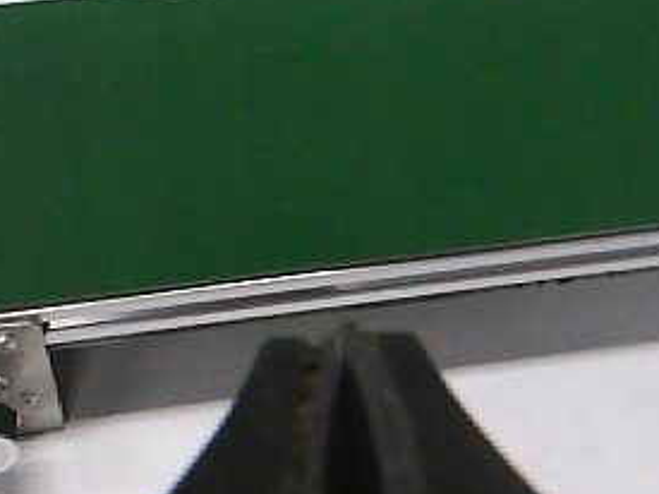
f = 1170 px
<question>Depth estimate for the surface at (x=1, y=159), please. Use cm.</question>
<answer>41.5 centimeters</answer>
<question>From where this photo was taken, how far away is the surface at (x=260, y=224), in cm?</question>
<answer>39.7 centimeters</answer>
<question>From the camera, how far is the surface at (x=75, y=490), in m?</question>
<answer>0.415 meters</answer>
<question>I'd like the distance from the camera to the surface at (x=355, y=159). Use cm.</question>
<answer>41.5 centimeters</answer>
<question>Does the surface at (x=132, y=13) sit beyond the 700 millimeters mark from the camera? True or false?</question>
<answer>False</answer>
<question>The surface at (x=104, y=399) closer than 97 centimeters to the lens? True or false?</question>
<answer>True</answer>
